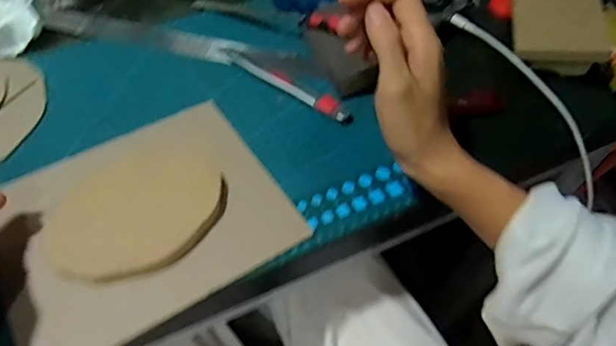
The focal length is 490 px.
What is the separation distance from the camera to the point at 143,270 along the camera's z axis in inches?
13.31

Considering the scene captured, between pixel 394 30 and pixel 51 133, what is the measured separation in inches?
11.27

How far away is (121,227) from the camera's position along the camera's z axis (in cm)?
34.9

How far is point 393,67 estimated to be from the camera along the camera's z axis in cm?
31.8

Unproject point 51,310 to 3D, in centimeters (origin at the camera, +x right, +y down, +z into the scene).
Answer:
(-16.6, 8.9, 30.9)

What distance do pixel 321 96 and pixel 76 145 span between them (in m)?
0.21

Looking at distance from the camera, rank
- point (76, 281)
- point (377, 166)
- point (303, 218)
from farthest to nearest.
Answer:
point (377, 166)
point (303, 218)
point (76, 281)

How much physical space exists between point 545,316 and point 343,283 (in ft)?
0.59

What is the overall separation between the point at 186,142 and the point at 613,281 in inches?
12.61

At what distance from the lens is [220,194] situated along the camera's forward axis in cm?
37.2

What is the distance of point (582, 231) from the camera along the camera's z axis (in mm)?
332

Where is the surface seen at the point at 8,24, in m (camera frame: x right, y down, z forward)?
(-0.278, -0.138, 0.445)

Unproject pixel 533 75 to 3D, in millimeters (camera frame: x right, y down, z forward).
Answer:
(205, -88, 456)

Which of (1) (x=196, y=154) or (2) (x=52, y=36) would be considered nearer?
(1) (x=196, y=154)

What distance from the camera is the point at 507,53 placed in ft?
1.57

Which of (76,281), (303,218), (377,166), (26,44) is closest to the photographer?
(76,281)

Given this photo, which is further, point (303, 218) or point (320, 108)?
point (320, 108)

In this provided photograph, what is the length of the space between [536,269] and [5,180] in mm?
388

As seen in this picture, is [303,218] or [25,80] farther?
[25,80]

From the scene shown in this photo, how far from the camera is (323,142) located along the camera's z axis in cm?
42.1

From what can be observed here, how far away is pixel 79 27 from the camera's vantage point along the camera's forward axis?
1.600 feet

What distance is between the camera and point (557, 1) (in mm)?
506

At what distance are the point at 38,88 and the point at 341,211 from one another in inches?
11.41
